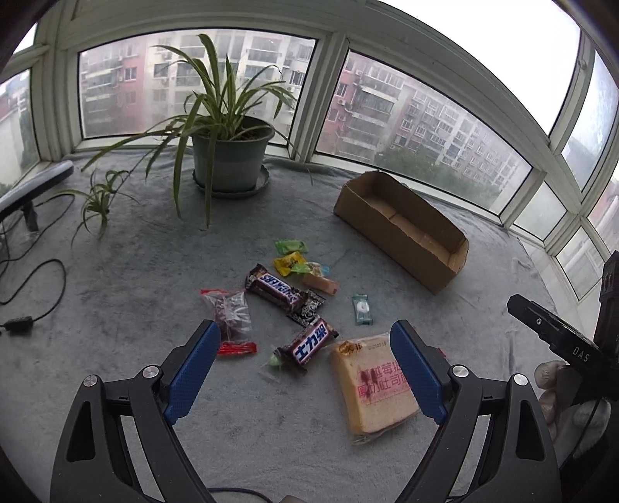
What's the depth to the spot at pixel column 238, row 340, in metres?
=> Measured from the camera, the spot at pixel column 238, row 340 is 0.236 m away.
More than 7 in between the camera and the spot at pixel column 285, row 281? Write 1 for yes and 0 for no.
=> 1
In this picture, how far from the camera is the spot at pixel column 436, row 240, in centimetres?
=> Relative to the camera, the spot at pixel column 436, row 240 sits at a depth of 48.0 cm.
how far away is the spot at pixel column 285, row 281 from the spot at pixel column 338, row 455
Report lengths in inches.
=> The straight-line distance between the spot at pixel column 338, row 455 and the spot at pixel column 285, row 281 is 9.1 in.
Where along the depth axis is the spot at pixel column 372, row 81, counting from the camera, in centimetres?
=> The spot at pixel column 372, row 81 sits 42.5 cm from the camera.
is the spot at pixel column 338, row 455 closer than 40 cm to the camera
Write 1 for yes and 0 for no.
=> 1
